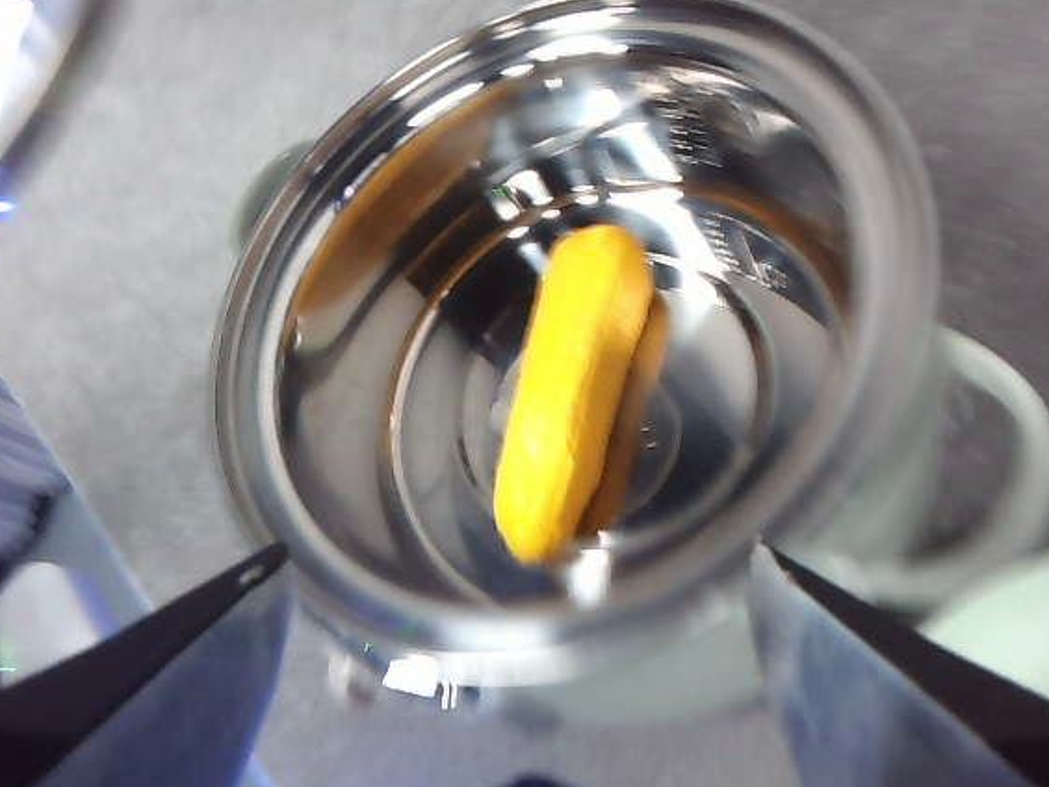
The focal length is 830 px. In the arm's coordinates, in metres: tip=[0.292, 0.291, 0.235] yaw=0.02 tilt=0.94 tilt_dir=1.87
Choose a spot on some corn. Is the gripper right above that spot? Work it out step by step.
Corn: pixel (572, 390)
Where the gripper would land: (723, 751)
Error right in the picture ≈ -0.026 m
Error up in the picture ≈ 0.107 m
Picture right, in the arm's axes = (cos(yaw), sin(yaw)) = (cos(0.02), sin(0.02)) = (1.000, 0.020)
Picture up, in the arm's axes = (-sin(yaw), cos(yaw)) = (-0.020, 1.000)
Move = error right · picture right + error up · picture up = -0.026 · (1.000, 0.020) + 0.107 · (-0.020, 1.000) = (-0.028, 0.106) m
New position = tip + move = (0.292, 0.291) + (-0.028, 0.106) = (0.264, 0.397) m
Length of the move = √((-0.028)² + 0.106²) = 0.110 m
Lined up (within 0.02 m)? 0.110 ≥ 0.02, so no
